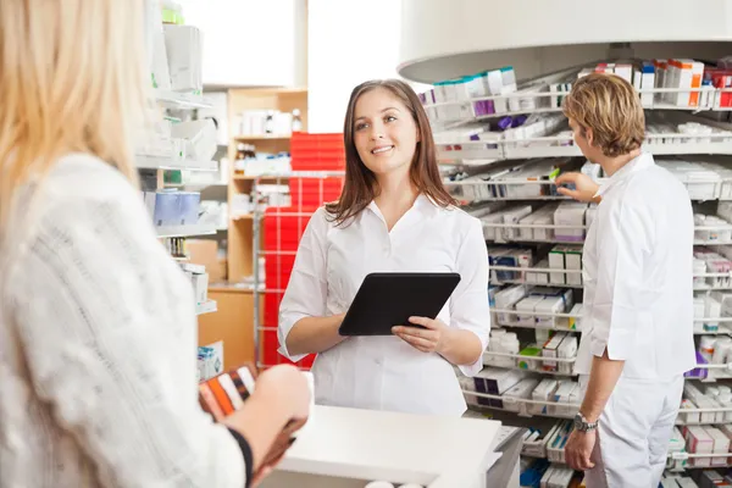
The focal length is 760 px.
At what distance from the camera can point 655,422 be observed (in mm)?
2357

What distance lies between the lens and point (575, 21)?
2656mm

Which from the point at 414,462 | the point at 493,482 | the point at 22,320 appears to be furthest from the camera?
the point at 493,482

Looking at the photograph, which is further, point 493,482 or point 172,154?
point 172,154

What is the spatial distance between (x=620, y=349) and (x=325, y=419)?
93 centimetres

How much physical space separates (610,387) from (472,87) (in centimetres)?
122

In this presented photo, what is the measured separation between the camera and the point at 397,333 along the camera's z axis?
1941 mm

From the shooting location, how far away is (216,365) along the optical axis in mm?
3027

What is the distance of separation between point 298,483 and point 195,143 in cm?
154

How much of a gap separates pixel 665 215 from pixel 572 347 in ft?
2.36

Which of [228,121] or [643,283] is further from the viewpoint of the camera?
[228,121]

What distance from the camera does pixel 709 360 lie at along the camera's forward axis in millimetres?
2764

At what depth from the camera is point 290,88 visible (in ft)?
25.6

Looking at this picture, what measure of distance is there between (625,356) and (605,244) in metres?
0.32

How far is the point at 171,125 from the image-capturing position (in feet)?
9.09

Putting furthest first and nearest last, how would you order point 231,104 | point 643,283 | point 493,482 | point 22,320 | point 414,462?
point 231,104 → point 643,283 → point 493,482 → point 414,462 → point 22,320

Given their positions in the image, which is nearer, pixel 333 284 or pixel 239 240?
pixel 333 284

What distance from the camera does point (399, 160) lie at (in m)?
2.19

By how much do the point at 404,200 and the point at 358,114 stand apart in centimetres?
29

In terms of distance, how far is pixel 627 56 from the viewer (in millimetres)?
2990

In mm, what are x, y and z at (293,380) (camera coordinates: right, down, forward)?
(-94, 177, 991)

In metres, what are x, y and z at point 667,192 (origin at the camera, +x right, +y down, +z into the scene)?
(0.89, -0.15, 2.23)

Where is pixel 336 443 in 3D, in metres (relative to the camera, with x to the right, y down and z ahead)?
(-0.06, 0.41, 1.55)
